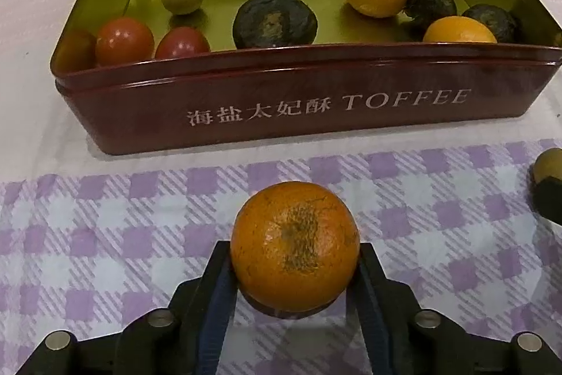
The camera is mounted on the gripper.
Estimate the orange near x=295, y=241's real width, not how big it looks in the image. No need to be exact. 0.04 meters
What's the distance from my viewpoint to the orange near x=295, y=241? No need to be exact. 0.10 meters
